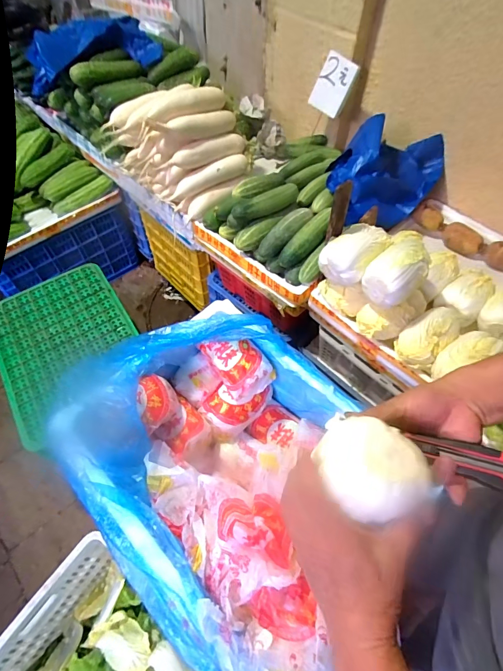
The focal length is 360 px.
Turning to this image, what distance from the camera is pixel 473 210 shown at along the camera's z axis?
1.070 meters

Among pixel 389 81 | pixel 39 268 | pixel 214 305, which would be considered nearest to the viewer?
pixel 214 305

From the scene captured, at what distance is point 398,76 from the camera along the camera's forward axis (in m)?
1.048

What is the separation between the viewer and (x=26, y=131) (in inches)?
53.66

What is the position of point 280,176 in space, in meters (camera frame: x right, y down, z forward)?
(0.087, -0.476, 1.065)

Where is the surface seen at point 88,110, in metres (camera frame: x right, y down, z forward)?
(-0.560, -0.771, 1.223)

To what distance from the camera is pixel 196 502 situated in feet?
2.086

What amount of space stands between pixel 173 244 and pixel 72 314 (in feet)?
1.401

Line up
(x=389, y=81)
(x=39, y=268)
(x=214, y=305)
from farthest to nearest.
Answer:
(x=39, y=268) > (x=389, y=81) > (x=214, y=305)

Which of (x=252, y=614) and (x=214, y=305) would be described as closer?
(x=252, y=614)

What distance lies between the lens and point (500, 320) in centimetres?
79.8

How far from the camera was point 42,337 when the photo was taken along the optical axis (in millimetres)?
1134

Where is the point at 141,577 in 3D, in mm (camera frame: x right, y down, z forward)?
(-168, 370, 545)

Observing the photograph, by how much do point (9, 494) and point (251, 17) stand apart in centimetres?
183.2

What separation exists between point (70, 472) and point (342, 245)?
2.239 feet

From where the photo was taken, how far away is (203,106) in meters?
1.026

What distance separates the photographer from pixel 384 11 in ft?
3.189

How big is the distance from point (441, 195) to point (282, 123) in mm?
652

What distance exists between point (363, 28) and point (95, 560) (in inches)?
63.46

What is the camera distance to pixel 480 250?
1002 mm

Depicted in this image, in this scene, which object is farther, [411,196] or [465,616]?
[411,196]

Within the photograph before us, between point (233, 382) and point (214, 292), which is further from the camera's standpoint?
point (214, 292)

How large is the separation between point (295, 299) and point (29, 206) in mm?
1190
